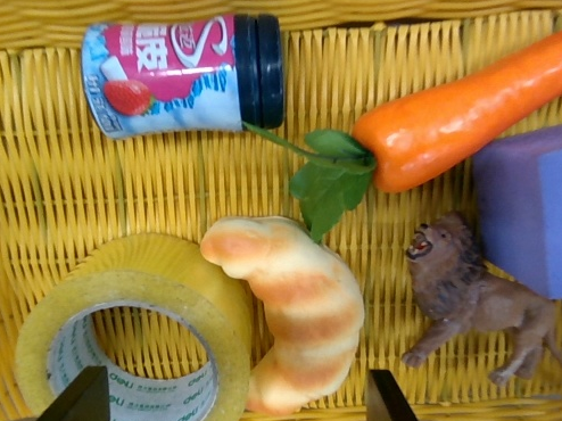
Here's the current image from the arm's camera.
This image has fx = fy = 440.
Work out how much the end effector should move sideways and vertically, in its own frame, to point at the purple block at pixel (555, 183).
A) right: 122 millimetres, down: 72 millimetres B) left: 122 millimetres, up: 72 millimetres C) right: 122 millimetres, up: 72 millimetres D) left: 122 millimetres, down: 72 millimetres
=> C) right: 122 millimetres, up: 72 millimetres
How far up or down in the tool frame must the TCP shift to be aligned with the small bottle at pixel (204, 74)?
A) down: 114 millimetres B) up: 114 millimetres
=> B) up: 114 millimetres
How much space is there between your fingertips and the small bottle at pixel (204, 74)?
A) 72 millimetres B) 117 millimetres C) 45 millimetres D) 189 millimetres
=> B) 117 millimetres
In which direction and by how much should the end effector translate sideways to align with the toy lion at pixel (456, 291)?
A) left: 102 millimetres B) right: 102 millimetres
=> B) right: 102 millimetres
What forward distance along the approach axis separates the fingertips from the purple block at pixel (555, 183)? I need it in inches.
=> 0.6 inches.
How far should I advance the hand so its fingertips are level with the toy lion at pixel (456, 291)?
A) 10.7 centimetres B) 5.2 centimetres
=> B) 5.2 centimetres
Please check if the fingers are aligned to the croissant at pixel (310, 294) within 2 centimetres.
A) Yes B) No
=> B) No
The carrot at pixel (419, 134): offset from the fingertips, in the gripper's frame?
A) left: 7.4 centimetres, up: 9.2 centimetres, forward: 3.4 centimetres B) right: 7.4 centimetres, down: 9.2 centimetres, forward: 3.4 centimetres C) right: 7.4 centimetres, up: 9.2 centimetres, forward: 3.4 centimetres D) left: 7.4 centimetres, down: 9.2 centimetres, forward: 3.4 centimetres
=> C) right: 7.4 centimetres, up: 9.2 centimetres, forward: 3.4 centimetres
